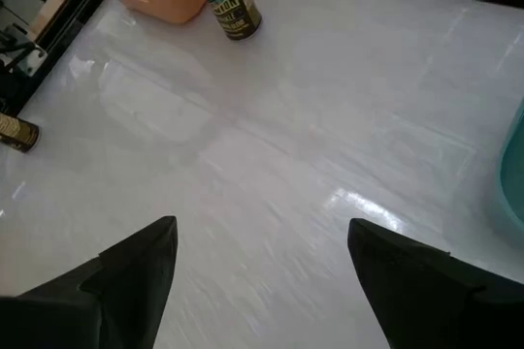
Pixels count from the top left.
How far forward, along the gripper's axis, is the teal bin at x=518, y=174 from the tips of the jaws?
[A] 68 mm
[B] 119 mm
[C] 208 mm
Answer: B
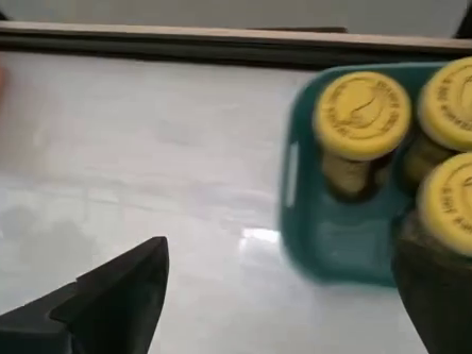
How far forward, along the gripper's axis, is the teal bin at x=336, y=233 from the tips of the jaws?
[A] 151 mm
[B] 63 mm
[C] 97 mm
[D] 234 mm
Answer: A
